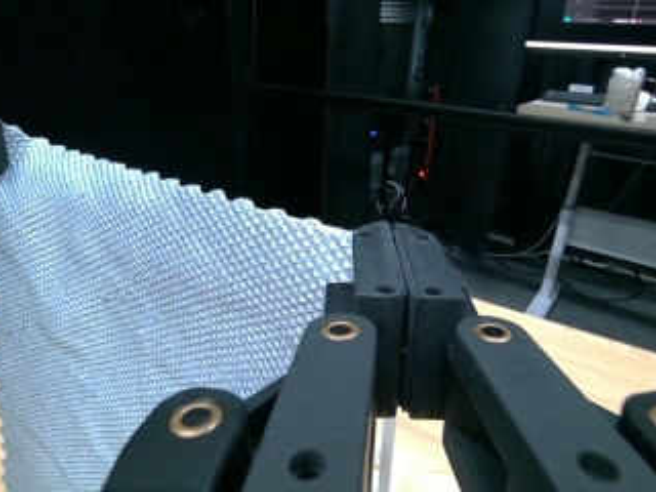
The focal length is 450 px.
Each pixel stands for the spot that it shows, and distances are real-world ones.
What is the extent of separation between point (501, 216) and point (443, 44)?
0.792m

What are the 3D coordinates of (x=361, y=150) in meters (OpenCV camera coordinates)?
(0.125, -0.348, 1.623)

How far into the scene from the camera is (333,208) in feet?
5.555

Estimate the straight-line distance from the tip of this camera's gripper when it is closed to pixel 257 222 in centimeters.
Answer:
5.8

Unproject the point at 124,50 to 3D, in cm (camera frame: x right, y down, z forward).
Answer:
(-53.8, -51.8, 120.5)

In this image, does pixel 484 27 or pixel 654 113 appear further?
pixel 484 27

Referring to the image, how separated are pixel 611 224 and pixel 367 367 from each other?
1628 millimetres

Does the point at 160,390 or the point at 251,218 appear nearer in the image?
the point at 251,218

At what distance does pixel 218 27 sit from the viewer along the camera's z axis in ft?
4.539

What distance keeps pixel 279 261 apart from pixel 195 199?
0.141ft

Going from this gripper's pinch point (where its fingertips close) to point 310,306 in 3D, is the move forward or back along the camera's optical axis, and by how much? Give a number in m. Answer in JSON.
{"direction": "forward", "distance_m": 0.021}

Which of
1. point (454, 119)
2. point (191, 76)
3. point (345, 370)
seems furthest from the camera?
point (191, 76)

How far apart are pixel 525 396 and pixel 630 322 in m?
1.792

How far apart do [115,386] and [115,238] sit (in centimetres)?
6.2

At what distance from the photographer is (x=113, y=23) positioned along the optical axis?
1.168 metres

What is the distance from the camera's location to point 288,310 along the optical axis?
0.140 m

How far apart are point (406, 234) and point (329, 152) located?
60.14 inches

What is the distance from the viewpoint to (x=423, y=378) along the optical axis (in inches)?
3.19

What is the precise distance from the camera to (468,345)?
6.8cm

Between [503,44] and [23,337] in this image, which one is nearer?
[23,337]

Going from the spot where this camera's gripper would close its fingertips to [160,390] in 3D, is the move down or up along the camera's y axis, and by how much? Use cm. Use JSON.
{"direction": "down", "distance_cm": 5.0}

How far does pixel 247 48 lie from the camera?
142.6 centimetres

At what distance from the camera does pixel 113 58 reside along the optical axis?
3.909 feet

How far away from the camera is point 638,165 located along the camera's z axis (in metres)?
1.558

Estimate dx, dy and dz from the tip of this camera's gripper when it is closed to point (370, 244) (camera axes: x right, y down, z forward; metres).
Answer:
(-0.005, -0.007, -0.006)

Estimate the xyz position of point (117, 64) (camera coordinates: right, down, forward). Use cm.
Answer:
(-55.3, -47.9, 120.4)

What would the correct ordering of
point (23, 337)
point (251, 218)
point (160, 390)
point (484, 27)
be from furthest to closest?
point (484, 27)
point (23, 337)
point (160, 390)
point (251, 218)
